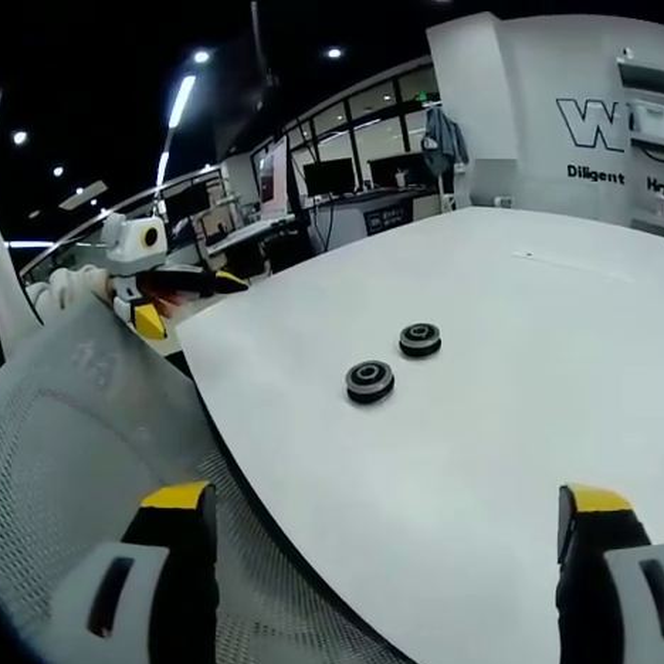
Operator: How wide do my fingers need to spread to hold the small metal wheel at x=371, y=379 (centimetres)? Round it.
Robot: 4 cm
